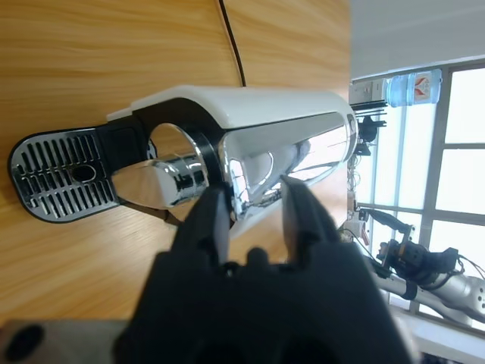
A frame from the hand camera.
Q: Determine whether the spot at (x=9, y=234) is positioned at a distance of less than 30 cm from the camera. True or false?
A: true
Q: What's the range from the camera to the spot at (x=461, y=287)?
A: 37.7 cm
Q: For this image, determine the depth of the spot at (x=274, y=221).
A: 54.5 cm
Q: What's the depth of the spot at (x=4, y=233) in this frame?
A: 19.6 cm
